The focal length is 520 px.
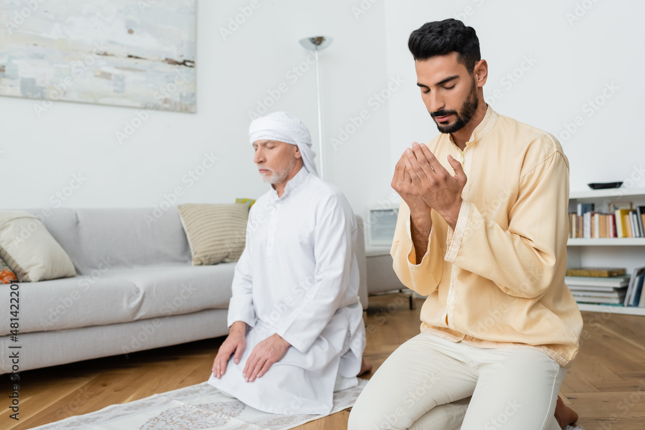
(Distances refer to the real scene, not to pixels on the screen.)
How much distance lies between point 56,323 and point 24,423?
0.50 metres

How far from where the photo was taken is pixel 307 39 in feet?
14.9

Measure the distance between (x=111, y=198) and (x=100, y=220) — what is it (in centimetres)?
44

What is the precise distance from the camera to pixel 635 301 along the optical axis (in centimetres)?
370

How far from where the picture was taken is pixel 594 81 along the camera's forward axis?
4.13 m

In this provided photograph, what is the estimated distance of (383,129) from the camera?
5.41 m

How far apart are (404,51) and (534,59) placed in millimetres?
1354

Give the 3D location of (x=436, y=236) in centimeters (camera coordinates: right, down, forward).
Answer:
(30, 6, 136)

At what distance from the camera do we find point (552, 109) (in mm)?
4359

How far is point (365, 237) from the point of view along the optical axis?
532cm

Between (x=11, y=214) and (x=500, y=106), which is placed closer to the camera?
(x=11, y=214)

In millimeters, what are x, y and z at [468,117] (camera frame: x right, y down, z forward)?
(362, -243, 1297)

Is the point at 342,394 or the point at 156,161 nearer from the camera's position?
the point at 342,394

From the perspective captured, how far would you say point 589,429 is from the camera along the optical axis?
65.3 inches

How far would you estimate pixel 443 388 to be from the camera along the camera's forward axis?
1229mm

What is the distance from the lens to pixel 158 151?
149 inches

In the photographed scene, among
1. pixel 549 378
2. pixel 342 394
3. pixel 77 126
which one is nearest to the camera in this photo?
pixel 549 378

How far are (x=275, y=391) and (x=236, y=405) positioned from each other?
196 millimetres

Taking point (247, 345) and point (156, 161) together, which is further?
point (156, 161)

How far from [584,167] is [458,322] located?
11.5 ft

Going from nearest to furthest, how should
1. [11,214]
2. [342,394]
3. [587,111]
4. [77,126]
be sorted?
[342,394] → [11,214] → [77,126] → [587,111]

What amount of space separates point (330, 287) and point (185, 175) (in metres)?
2.19

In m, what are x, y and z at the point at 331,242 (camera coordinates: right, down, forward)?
(0.04, 0.11, 2.14)
